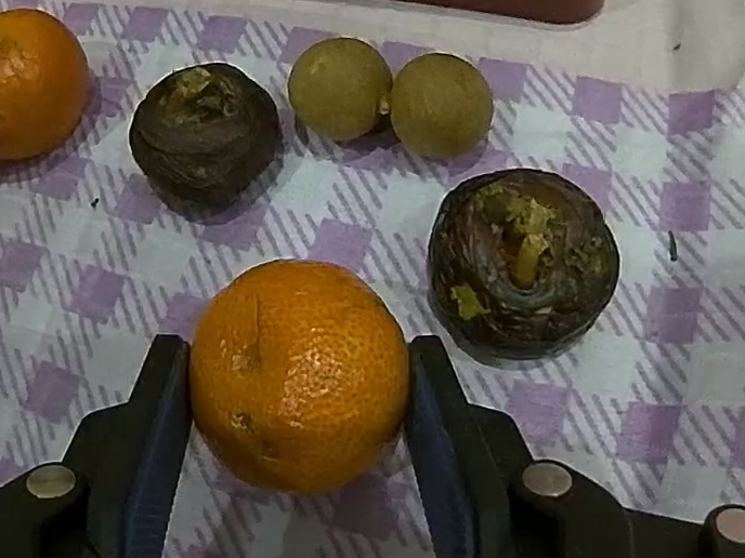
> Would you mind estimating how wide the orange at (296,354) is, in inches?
~1.4 inches
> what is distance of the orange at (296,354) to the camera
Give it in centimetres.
~10.2 centimetres
